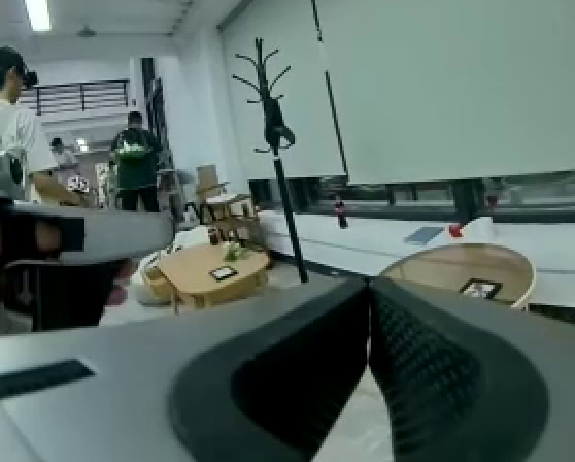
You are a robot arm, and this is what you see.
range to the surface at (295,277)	2.69 meters
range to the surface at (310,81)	2.18 meters
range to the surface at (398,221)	2.03 meters
